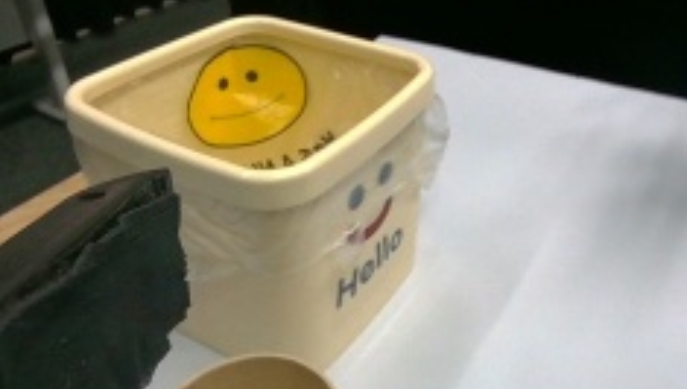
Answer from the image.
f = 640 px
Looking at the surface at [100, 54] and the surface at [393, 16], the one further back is the surface at [100, 54].
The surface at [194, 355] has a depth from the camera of 0.400 metres.
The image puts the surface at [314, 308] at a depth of 0.344 metres.
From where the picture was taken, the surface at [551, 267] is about 0.437 metres away.
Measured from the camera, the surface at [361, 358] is 0.387 metres away.
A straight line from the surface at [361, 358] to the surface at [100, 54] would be 2.456 metres long.
